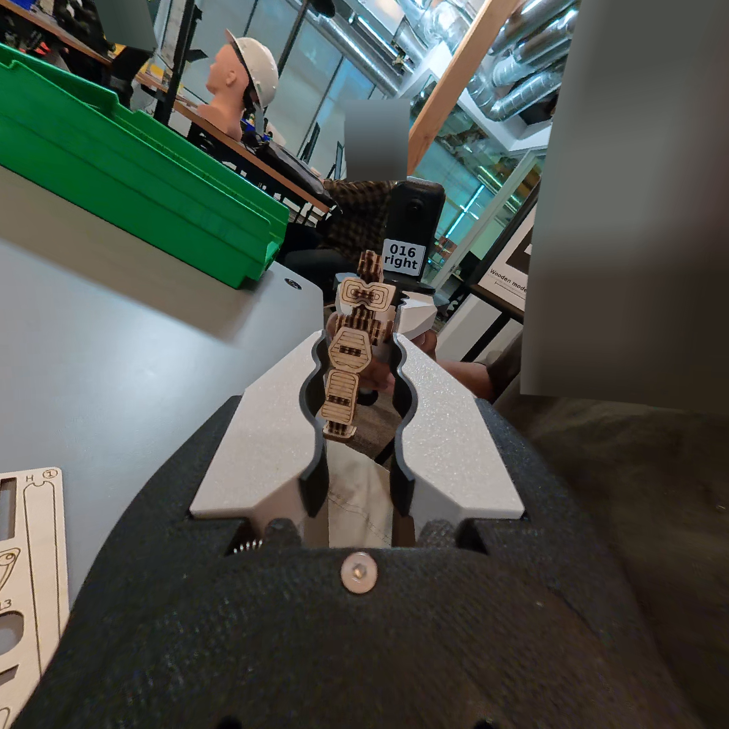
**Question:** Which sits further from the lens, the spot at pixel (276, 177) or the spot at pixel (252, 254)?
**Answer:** the spot at pixel (276, 177)

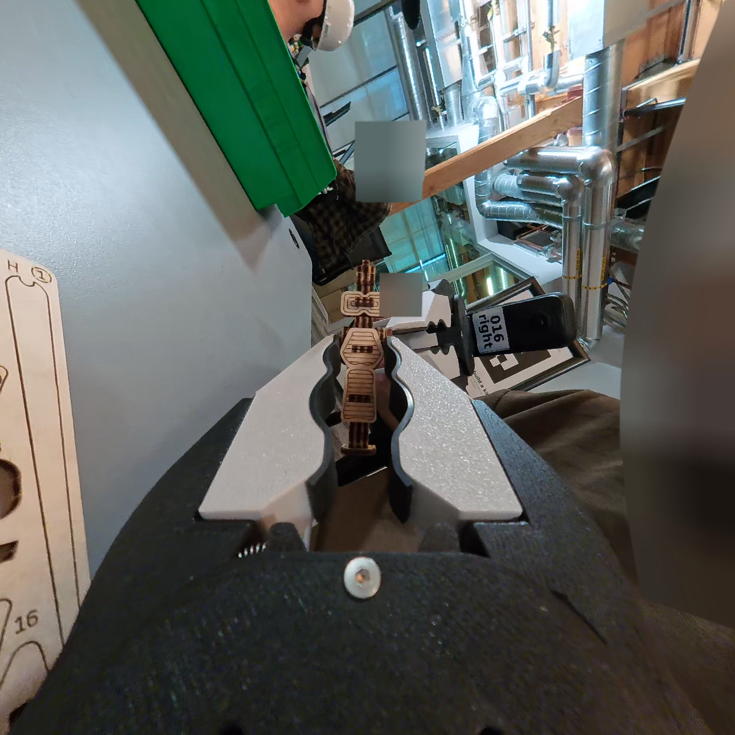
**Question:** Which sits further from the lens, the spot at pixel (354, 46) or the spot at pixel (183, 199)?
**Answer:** the spot at pixel (354, 46)

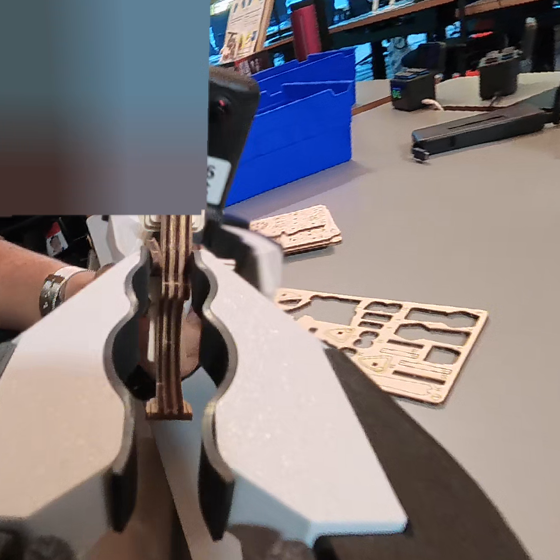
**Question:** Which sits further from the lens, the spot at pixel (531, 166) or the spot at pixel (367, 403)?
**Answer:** the spot at pixel (531, 166)

